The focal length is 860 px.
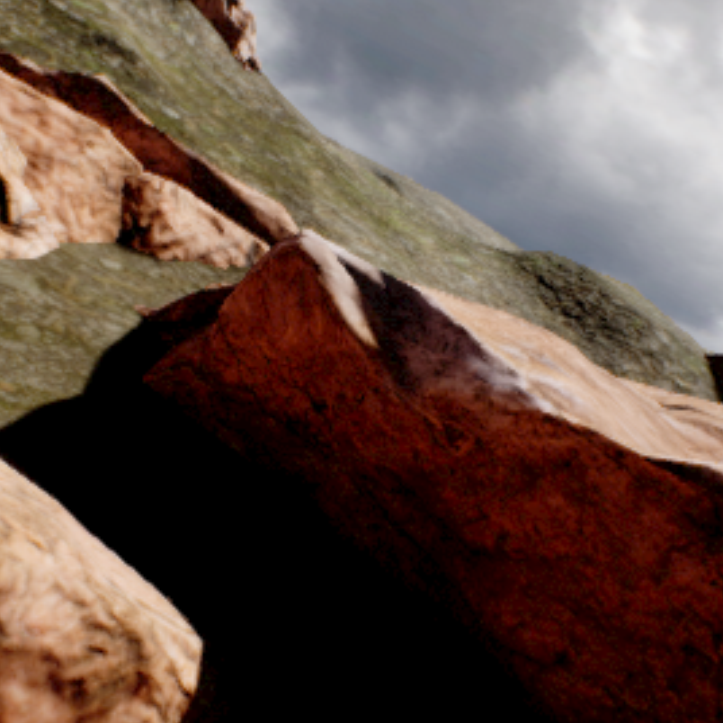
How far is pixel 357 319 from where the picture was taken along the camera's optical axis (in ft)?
59.2

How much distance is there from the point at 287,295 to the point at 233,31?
62794 mm

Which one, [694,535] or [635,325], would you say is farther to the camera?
[635,325]

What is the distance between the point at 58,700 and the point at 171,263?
70.6 feet

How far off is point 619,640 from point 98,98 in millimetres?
31276

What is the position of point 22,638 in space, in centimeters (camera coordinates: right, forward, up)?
(-416, 1071, -338)

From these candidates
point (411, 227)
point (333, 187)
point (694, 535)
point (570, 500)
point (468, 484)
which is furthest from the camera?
point (411, 227)

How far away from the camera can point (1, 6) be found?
47521mm

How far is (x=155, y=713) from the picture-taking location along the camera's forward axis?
1136 cm

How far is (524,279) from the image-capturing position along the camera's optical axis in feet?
199

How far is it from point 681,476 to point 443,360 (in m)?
5.26

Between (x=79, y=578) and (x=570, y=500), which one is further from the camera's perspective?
(x=570, y=500)

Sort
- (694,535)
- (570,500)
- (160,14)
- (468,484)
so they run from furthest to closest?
(160,14) > (468,484) > (570,500) > (694,535)

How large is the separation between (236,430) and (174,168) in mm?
18435

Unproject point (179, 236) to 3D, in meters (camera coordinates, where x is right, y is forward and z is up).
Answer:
(-6.58, 31.10, 4.59)

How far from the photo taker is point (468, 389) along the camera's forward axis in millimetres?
16385

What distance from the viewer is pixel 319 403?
18840 millimetres

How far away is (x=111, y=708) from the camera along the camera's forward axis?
1105cm

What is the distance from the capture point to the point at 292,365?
19.0 m

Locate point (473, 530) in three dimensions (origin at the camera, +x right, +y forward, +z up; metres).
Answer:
(2.14, 16.55, -3.18)

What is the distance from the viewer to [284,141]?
59.1 meters

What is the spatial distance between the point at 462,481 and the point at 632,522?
3224mm

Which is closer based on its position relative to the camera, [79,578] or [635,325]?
[79,578]
